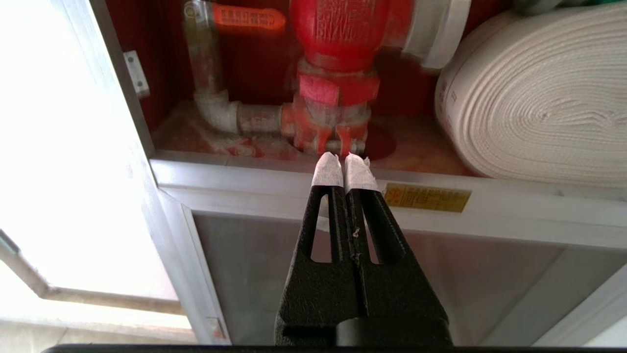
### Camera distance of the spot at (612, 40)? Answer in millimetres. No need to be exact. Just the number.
273

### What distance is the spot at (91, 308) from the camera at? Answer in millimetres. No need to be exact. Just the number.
1027

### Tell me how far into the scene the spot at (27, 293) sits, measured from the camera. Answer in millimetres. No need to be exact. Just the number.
994

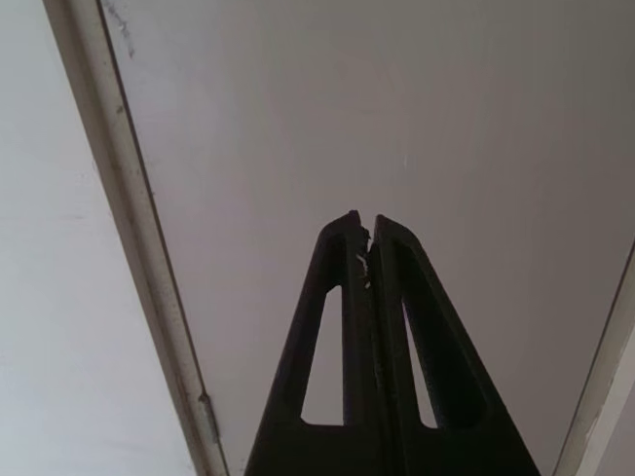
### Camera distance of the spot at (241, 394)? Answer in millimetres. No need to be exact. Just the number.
845

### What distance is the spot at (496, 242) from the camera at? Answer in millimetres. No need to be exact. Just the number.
665

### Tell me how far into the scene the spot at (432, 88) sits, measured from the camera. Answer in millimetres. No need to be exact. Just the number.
559

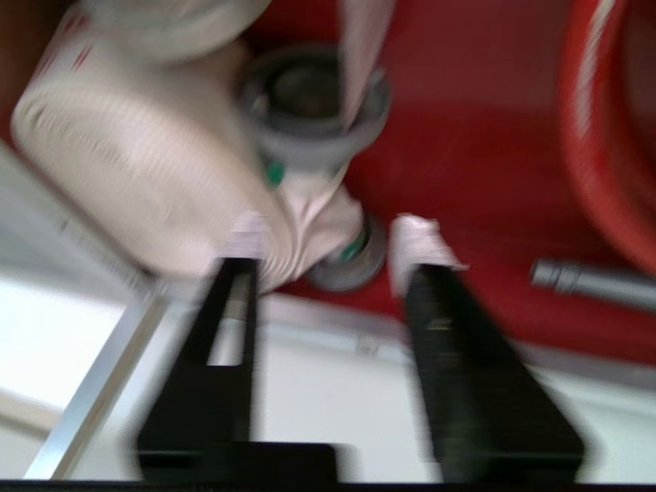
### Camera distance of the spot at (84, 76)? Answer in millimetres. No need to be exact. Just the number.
253

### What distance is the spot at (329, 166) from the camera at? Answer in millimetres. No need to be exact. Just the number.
311

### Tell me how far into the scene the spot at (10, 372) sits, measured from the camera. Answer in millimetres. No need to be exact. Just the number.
532

